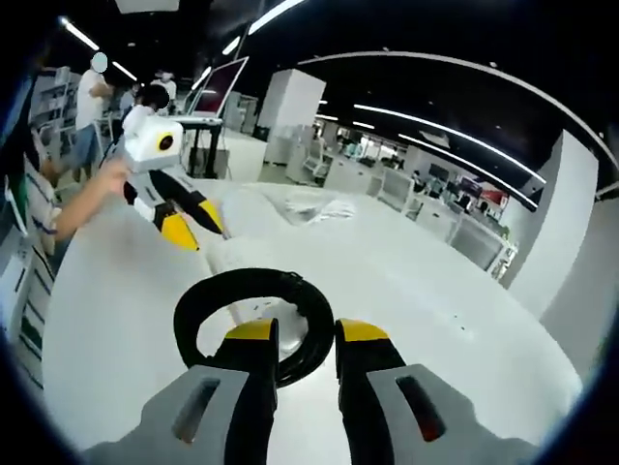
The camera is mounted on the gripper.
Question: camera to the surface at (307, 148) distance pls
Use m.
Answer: about 3.50 m

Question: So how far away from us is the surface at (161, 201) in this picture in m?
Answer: about 0.18 m

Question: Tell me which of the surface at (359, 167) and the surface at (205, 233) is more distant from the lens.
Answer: the surface at (359, 167)

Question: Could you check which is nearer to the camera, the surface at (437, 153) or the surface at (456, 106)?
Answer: the surface at (456, 106)

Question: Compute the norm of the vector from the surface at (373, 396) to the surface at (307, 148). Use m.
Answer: about 3.79 m

